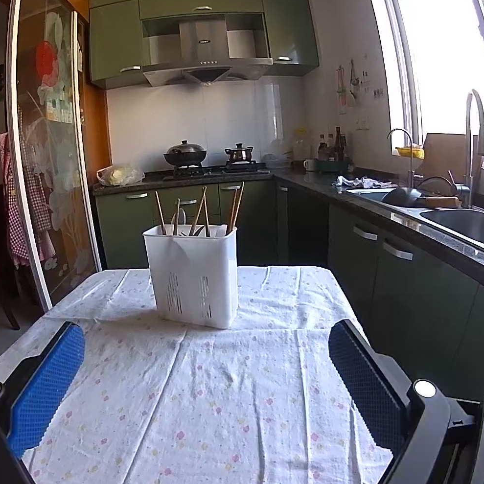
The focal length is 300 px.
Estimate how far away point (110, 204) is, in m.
2.02
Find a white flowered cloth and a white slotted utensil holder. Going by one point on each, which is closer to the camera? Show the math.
White flowered cloth: pixel (219, 404), depth ≈ 32.1 cm
White slotted utensil holder: pixel (191, 274), depth ≈ 46.0 cm
Comparison: 32.1 < 46.0
Closer to the camera: white flowered cloth
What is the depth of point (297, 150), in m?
2.42
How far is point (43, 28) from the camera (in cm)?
118.5
